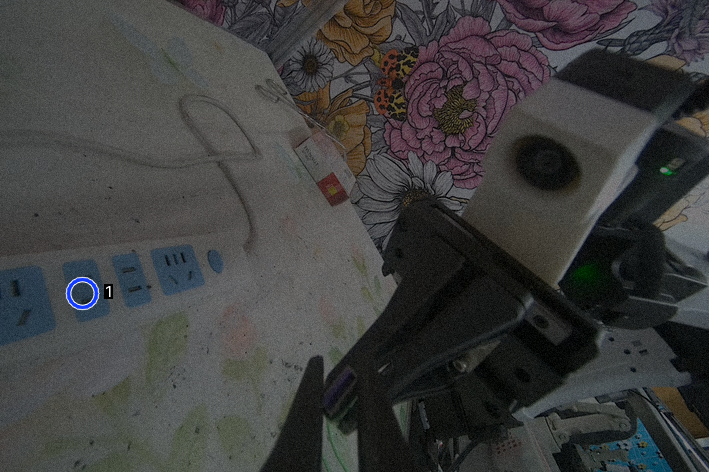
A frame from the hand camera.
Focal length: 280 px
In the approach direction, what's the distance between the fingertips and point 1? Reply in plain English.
The axial distance from the jaws to point 1 is 6.2 centimetres.
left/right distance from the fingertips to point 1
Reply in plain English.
The lateral shift required before the jaws line up with point 1 is 14.9 centimetres to the left.
